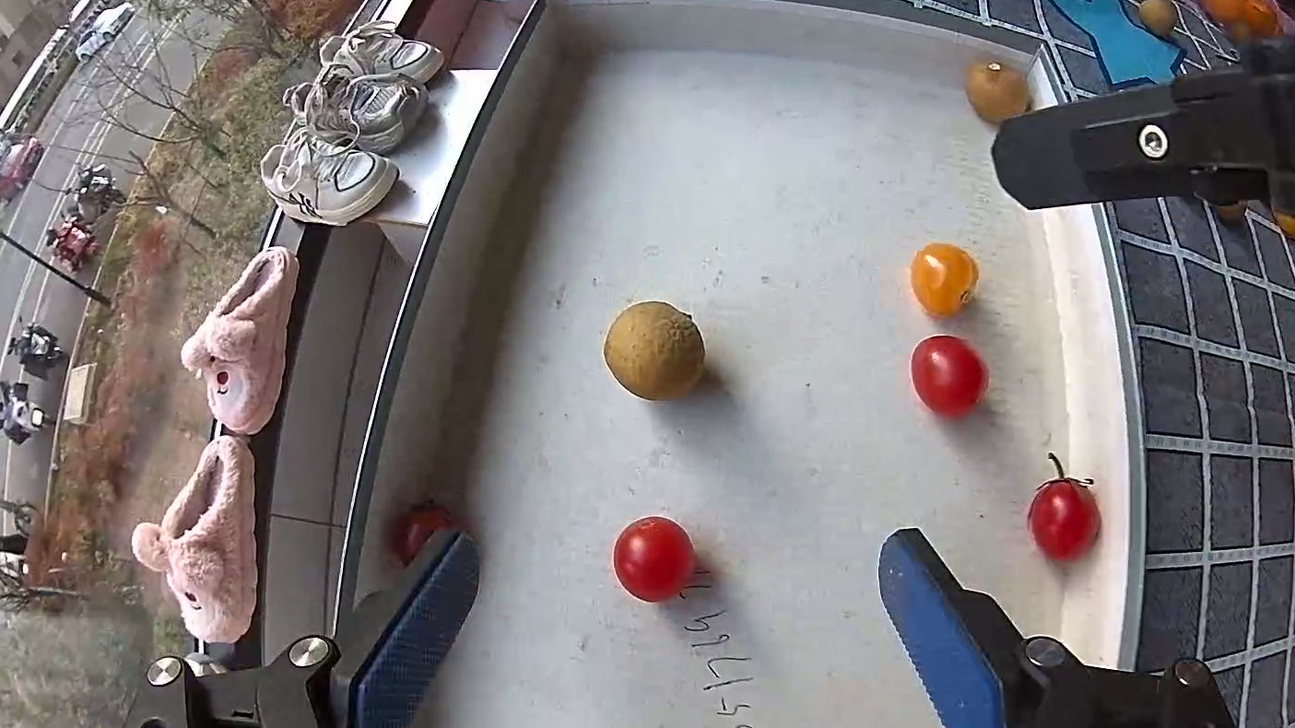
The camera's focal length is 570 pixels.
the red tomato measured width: 0.02 meters
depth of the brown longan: 0.14 meters
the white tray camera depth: 0.18 meters
